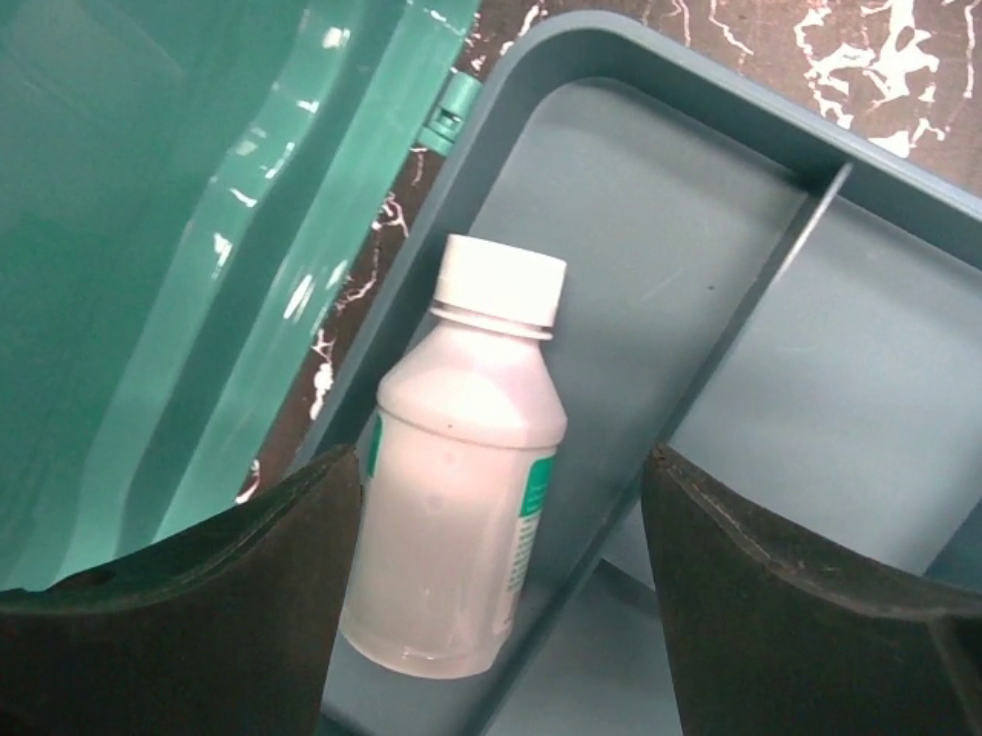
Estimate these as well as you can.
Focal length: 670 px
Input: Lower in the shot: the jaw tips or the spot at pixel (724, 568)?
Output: the spot at pixel (724, 568)
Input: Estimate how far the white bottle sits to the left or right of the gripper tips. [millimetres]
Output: 7 millimeters to the left
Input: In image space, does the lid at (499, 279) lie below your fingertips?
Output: no
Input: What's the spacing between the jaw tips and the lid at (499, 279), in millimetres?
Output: 40 millimeters
